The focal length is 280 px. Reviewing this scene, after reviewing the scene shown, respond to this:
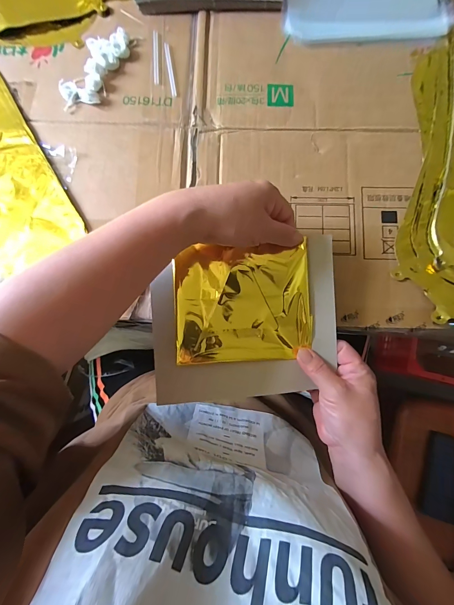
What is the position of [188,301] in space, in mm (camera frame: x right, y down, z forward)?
(-39, -1, 291)

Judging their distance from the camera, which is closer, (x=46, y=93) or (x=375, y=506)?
(x=375, y=506)

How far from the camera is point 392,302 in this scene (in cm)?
32.8

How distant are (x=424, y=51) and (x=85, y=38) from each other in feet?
1.510

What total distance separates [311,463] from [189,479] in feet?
0.582

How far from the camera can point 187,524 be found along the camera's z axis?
178 mm

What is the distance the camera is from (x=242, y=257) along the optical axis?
0.976 ft

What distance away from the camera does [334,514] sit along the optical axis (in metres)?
0.226

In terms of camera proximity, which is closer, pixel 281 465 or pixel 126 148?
pixel 281 465

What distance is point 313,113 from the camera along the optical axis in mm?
363

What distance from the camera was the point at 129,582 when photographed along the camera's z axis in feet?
0.474

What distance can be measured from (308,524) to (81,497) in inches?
6.10

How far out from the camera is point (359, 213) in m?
0.344

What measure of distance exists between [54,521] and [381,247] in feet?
1.259

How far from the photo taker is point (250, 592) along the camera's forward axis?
165 mm

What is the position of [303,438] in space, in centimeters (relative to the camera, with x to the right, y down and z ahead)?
(9.4, 16.8, 35.3)

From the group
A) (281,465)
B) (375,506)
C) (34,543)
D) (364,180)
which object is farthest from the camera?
(364,180)

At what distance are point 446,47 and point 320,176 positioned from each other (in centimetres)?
25.3

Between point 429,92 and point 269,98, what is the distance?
206 millimetres

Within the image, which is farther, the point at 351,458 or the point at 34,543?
the point at 351,458

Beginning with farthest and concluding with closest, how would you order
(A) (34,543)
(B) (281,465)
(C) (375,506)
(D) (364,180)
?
(D) (364,180), (B) (281,465), (C) (375,506), (A) (34,543)

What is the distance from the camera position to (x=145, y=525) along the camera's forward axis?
169 mm

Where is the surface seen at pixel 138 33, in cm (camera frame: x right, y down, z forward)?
(-12.2, -37.2, 39.4)
